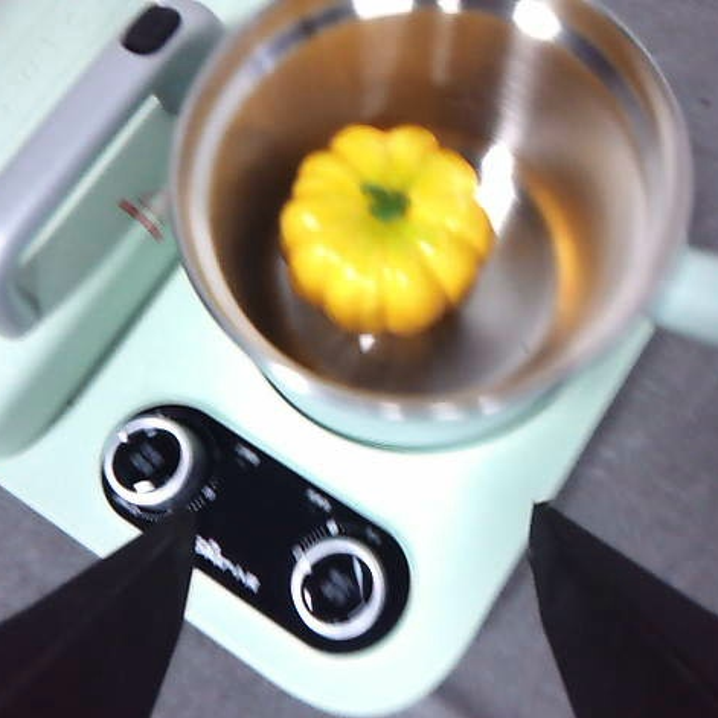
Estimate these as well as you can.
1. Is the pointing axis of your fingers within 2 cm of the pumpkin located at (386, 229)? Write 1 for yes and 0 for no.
0
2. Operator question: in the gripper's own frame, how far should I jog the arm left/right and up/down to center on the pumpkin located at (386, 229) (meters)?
0.009 m right, 0.029 m up
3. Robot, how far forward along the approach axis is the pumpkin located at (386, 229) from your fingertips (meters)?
0.138 m
